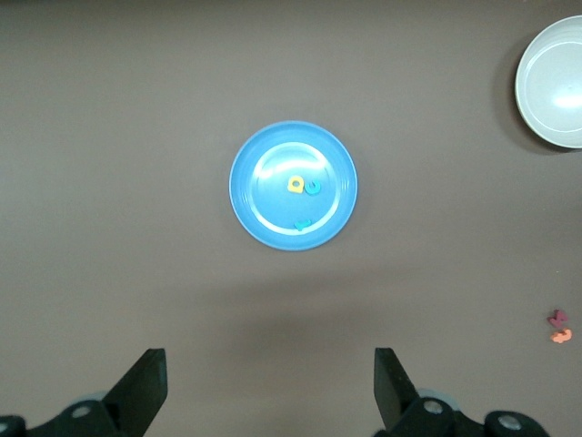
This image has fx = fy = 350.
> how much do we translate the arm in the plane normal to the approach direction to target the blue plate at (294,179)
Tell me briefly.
Approximately 0.4 inches right and 3.7 inches up.
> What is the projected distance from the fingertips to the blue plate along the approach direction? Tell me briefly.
Close to 15.9 inches.
